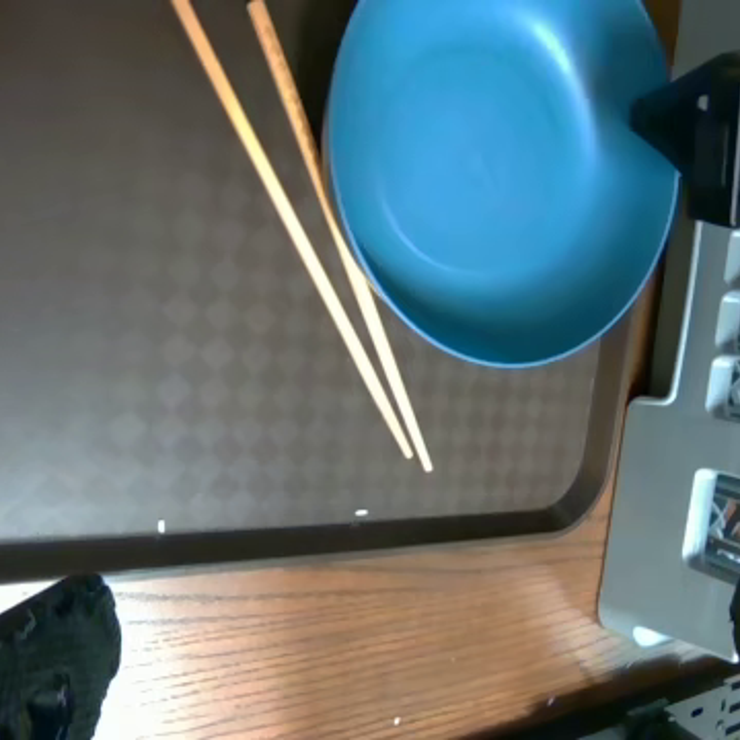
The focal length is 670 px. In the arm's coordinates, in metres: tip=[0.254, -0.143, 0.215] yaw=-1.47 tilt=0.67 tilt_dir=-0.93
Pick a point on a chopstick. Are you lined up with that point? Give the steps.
Chopstick: pixel (307, 155)
Going straight down, the gripper lands at: (116, 389)
Error right in the image ≈ 0.086 m
Error up in the image ≈ 0.104 m
Image right, in the arm's axes = (cos(yaw), sin(yaw)) = (cos(-1.47), sin(-1.47)) = (0.101, -0.995)
Image up, in the arm's axes = (-sin(yaw), cos(yaw)) = (0.995, 0.101)
Move = error right × image right + error up × image up = 0.086 × (0.101, -0.995) + 0.104 × (0.995, 0.101) = (0.112, -0.075) m
Target = tip + move = (0.254, -0.143) + (0.112, -0.075) = (0.366, -0.218) m
Length of the move = √(0.112² + (-0.075)²) = 0.135 m
Lined up (within 0.02 m)? 0.135 ≥ 0.02, so no
